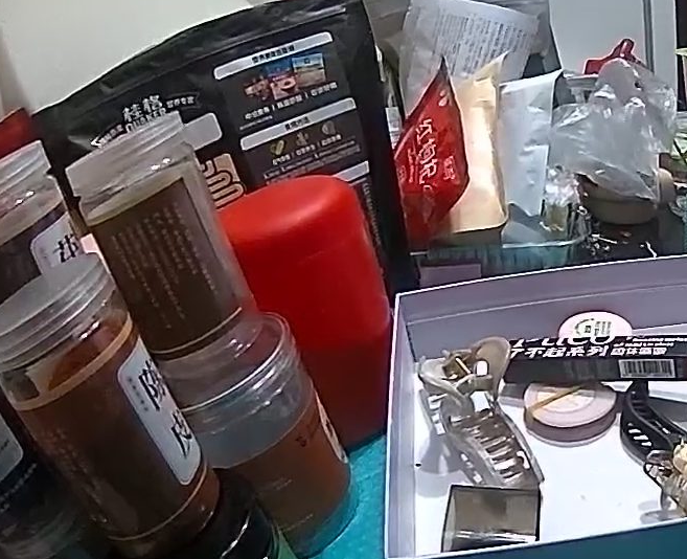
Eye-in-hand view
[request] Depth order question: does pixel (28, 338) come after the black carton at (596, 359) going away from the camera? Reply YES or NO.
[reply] NO
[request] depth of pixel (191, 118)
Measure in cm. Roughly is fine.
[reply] about 43 centimetres
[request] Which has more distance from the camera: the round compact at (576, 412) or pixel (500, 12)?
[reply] pixel (500, 12)
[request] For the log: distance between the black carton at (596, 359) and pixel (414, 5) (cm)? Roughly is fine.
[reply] about 48 centimetres
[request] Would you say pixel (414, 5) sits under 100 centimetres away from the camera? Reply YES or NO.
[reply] YES
